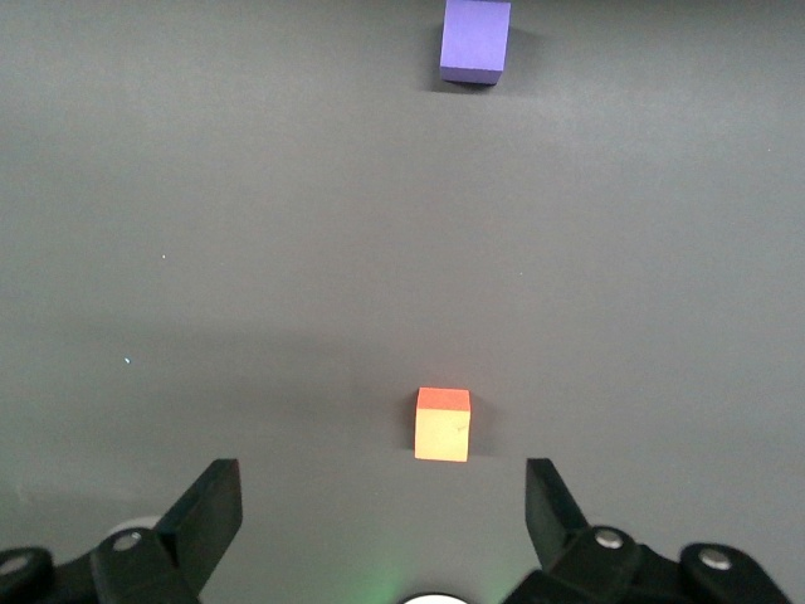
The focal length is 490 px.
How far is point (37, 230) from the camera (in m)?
0.603
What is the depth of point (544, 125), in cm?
52.7
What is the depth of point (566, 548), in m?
0.112
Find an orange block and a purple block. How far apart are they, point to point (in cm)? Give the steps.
Orange block: at (443, 408), depth ≈ 56.6 cm
Purple block: at (476, 24), depth ≈ 45.6 cm
Gap in the image plane ≈ 38.6 cm
Depth gap = 56.6 - 45.6 = 11.0 cm
Distance = sqrt(gap in the image plane^2 + depth gap^2) = sqrt(38.6^2 + 11.0^2) = 40.1 cm
